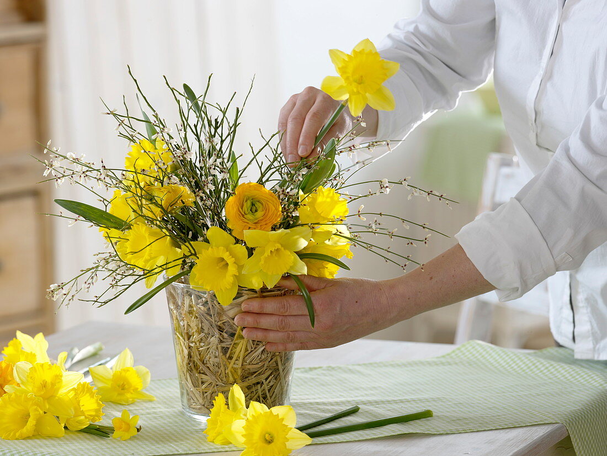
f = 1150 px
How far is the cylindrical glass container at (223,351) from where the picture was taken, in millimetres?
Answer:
Maybe 1341 millimetres.
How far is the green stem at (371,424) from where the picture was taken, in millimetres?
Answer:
Maybe 1382 millimetres.
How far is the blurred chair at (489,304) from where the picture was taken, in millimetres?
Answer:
Maybe 2203 millimetres.
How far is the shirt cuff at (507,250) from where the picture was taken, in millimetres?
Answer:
Maybe 1357 millimetres.
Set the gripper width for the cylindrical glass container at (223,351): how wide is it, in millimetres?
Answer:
I'd estimate 174 millimetres.
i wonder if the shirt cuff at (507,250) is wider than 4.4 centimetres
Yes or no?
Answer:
Yes.
